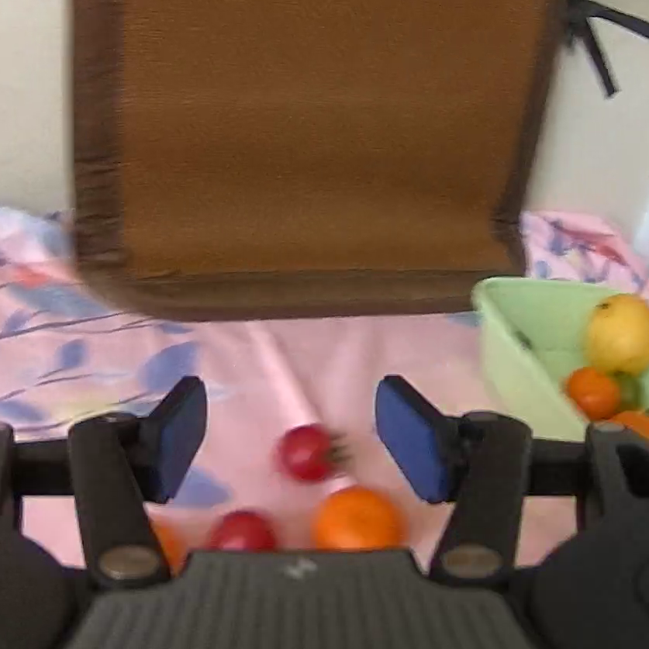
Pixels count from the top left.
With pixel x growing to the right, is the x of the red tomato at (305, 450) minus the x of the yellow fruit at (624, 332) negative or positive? negative
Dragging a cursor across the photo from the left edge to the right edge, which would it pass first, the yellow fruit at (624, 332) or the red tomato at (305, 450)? the red tomato
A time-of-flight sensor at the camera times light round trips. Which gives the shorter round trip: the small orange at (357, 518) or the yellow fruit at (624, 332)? the small orange
